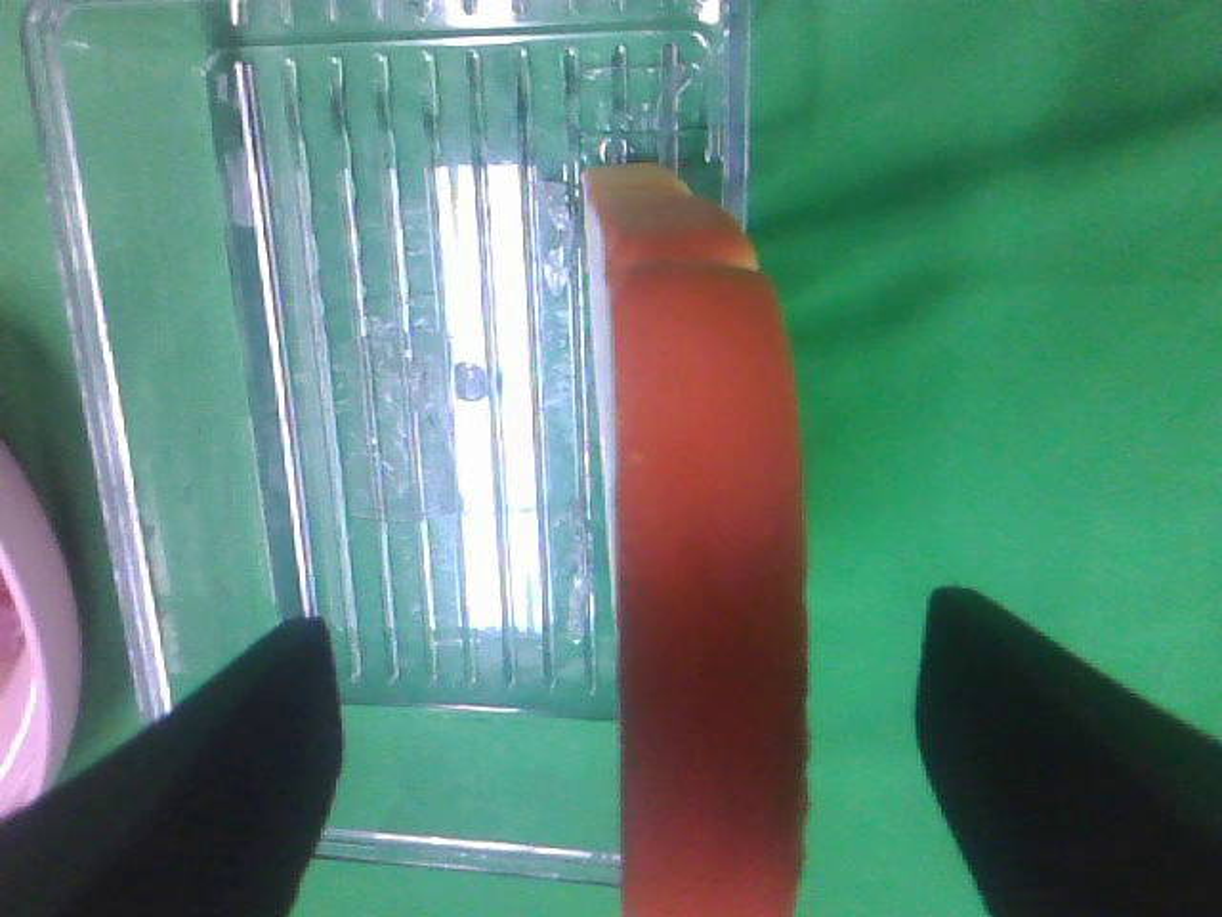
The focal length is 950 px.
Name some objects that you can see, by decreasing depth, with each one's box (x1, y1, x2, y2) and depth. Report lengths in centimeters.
1. pink bowl: [0, 443, 82, 818]; 24.0 cm
2. clear plastic container: [25, 0, 748, 885]; 23.8 cm

